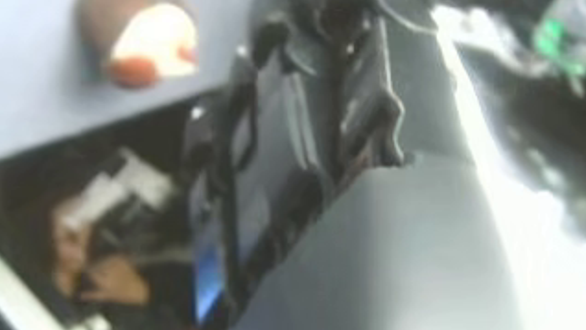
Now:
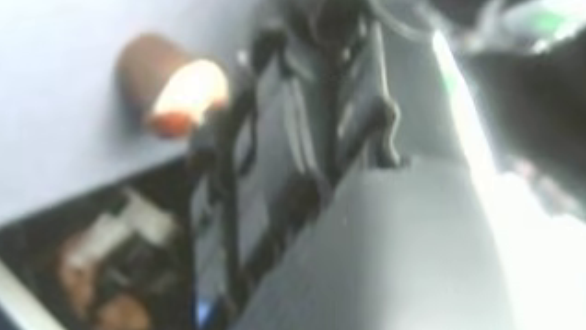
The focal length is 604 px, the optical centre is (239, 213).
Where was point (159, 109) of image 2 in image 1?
[118, 54]
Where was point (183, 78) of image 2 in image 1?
[145, 21]
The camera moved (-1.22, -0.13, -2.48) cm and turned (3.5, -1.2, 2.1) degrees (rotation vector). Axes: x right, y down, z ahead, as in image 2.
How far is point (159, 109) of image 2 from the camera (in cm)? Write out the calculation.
Same point in image 1: (118, 54)
Lens distortion: small
Corrected for the turn = (118, 54) rotated by (-3.5, 1.2, -2.1) degrees = (128, 98)
Parallax in x = 128 − 159 = -31 px
Pixels from centre = 128 − 239 = -111 px
Depth = (focal length × move right − pixels from centre × move ahead) / parallax = (604 × (-1.22) − (-111) × (-2.48)) / (-31) = (-736.88 − 275.28) / (-31) = -1012.16 / (-31) = 32.7 cm
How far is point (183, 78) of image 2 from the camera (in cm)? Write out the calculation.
Same point in image 1: (145, 21)
Lens distortion: small
Corrected for the turn = (145, 21) rotated by (-3.5, 1.2, -2.1) degrees = (153, 65)
Parallax in x = 153 − 183 = -30 px
Pixels from centre = 153 − 239 = -86 px
Depth = (focal length × move right − pixels from centre × move ahead) / parallax = (604 × (-1.22) − (-86) × (-2.48)) / (-30) = (-736.88 − 213.28) / (-30) = -950.16 / (-30) = 31.7 cm
